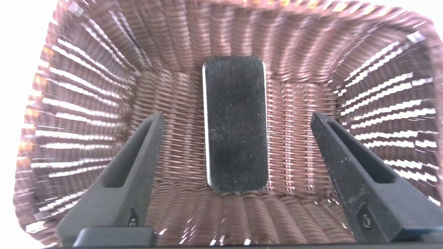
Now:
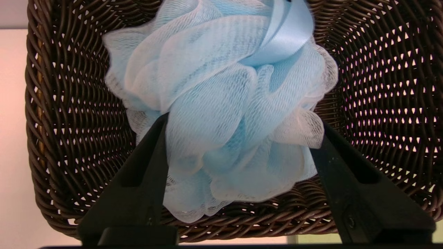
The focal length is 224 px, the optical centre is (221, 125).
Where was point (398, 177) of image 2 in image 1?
hidden
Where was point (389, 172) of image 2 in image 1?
hidden
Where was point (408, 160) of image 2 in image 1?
hidden
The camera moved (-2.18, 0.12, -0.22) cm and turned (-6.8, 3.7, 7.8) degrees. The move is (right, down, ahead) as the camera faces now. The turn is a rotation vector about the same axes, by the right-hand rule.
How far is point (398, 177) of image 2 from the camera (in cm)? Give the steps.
Same point in image 1: hidden, so can't triangulate
Depth by eye ~ 18.3 cm
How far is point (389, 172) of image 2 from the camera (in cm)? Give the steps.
Same point in image 1: hidden, so can't triangulate
Depth by eye ~ 19.3 cm
